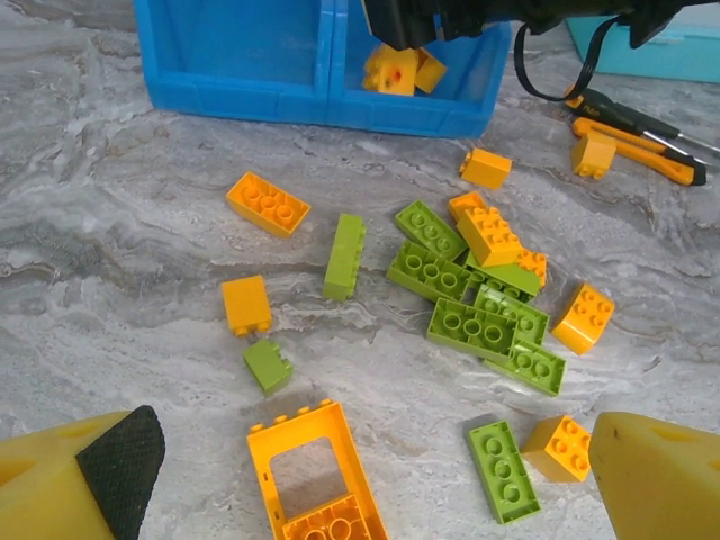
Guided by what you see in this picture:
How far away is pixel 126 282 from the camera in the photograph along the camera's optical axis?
1.120 ft

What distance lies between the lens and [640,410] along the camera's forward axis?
0.362 metres

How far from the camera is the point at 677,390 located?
37.4 cm

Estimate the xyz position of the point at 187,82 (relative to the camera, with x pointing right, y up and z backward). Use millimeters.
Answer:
(-149, 157, -365)

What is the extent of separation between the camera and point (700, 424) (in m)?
0.364

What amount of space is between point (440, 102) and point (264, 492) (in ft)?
1.140

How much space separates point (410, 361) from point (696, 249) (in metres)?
0.334

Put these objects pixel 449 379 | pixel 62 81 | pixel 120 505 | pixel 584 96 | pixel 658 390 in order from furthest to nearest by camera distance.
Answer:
pixel 584 96
pixel 62 81
pixel 658 390
pixel 449 379
pixel 120 505

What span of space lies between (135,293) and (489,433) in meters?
0.289

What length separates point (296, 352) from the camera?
0.338 m

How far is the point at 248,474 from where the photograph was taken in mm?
297

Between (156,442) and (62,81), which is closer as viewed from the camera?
(156,442)

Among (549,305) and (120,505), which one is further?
(549,305)

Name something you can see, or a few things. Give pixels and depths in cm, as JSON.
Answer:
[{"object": "legos", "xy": [473, 326], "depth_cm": 34.7}, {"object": "big hollow orange block", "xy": [321, 484], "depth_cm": 30.1}]

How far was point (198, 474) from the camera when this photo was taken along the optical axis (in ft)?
0.959

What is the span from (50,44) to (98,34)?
0.045m

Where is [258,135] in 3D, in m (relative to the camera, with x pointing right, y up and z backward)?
(-0.103, 0.130, -0.424)

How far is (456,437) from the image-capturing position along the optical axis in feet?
1.081
